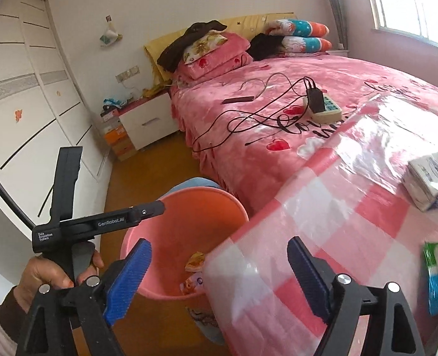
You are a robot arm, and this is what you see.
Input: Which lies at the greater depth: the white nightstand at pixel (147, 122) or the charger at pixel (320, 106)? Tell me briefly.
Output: The white nightstand is the farther one.
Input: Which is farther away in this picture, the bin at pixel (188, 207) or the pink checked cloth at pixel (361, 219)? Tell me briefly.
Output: The bin, I'd say.
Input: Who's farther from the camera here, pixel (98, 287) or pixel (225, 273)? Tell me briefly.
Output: The farther one is pixel (225, 273).
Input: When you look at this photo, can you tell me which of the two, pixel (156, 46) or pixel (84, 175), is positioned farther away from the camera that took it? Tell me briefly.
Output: Pixel (156, 46) is the more distant one.
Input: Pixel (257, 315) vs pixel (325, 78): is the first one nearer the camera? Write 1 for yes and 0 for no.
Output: 1
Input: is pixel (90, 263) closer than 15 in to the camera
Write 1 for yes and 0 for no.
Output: 1
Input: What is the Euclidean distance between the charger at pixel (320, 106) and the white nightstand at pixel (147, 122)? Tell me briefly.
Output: Somewhere around 60.7 in.
